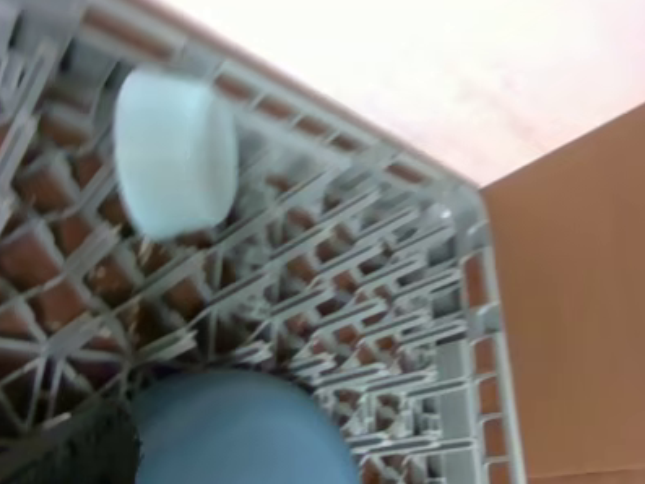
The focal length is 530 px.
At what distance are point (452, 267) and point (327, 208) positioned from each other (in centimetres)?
15.6

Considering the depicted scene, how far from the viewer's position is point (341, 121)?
0.480 meters

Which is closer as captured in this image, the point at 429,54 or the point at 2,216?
the point at 2,216

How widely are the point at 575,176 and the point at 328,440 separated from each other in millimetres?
483

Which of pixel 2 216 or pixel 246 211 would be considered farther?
pixel 246 211

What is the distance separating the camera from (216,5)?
519 mm

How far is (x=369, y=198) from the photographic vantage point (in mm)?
523

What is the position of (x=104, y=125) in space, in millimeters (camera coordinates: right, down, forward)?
(-164, -88, 424)

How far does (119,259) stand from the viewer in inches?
15.43

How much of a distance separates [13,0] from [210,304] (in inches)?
9.32

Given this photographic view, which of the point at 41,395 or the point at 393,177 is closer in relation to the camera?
the point at 41,395

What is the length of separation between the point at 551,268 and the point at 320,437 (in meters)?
0.417

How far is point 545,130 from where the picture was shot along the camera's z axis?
661 millimetres

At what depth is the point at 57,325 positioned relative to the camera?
35.8cm

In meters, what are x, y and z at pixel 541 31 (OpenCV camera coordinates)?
(0.228, -0.219, 0.525)

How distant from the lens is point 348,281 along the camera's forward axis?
0.515 metres

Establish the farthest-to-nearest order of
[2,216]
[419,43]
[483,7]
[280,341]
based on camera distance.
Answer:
[419,43] > [483,7] > [280,341] > [2,216]

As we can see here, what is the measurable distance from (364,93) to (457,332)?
292mm

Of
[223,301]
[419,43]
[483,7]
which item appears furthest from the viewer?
[419,43]

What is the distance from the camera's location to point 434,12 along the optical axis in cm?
51.2

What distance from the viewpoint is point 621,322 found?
1.784 feet

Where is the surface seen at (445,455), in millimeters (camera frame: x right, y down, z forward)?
(120, 207, 496)

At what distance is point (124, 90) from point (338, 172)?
0.727ft
